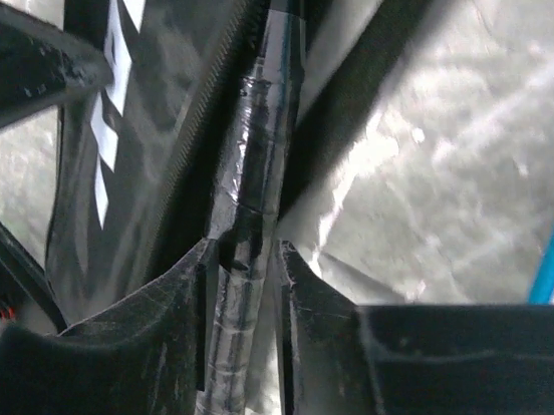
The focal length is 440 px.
Prompt: Depth of pixel 370,285 from the viewer? A rough figure will do. Reply in plain English.
Response: Roughly 6 inches.

Prompt: Which is the more distant of pixel 118,185 and pixel 269,212? Reply in plain English.
Response: The farther one is pixel 118,185.

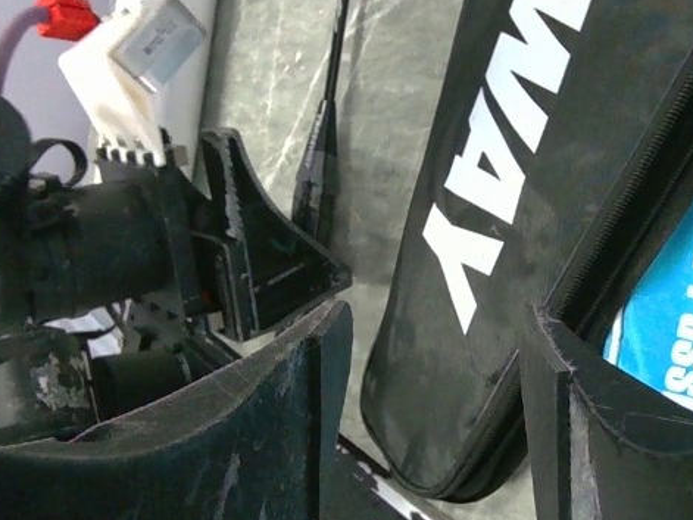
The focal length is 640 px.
Prompt: Depth of pixel 409,504 from the viewer? A rough figure will do. Reply in plain English.
Response: Roughly 14 inches.

Prompt: Which is the more distant of pixel 181,376 and pixel 623,186? Reply in plain English.
Response: The farther one is pixel 181,376.

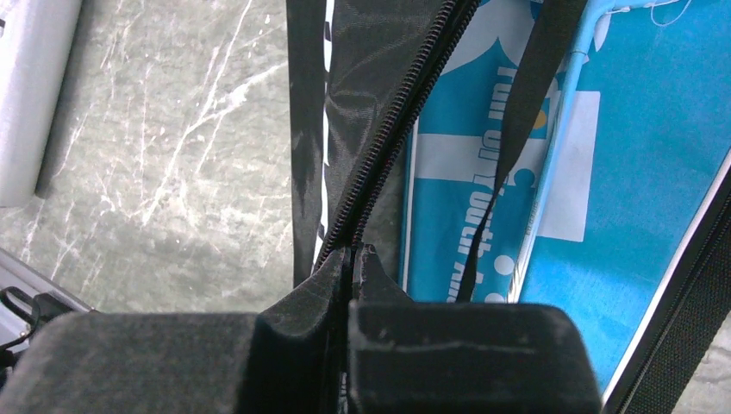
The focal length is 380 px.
Prompt: Depth of pixel 57,247 from the viewer? A rough figure will do. Reply in plain English.
Response: Roughly 16 inches.

Prompt: Which is the more distant of pixel 275,273 and pixel 389,297? Reply in plain English.
Response: The farther one is pixel 275,273.

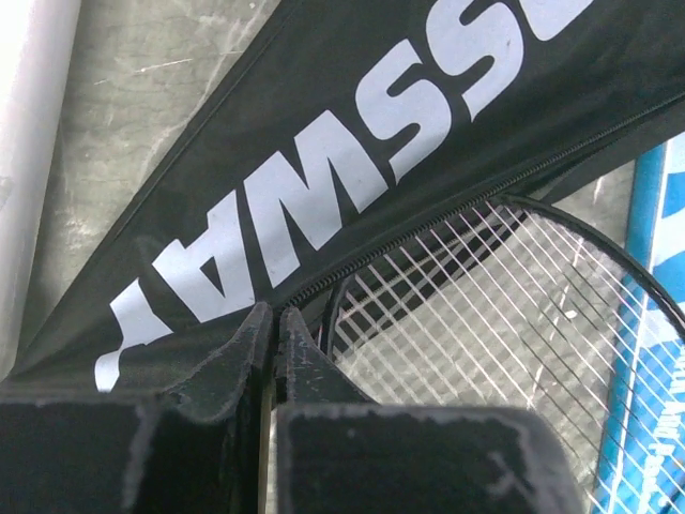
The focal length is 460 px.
Prompt: Depth of pixel 517,215 from the viewer? A rough figure will do. Reply in plain English.
Response: Roughly 11 inches.

Prompt: Which is the more distant of pixel 223,47 and pixel 675,125? Reply in plain English.
Response: The farther one is pixel 675,125.

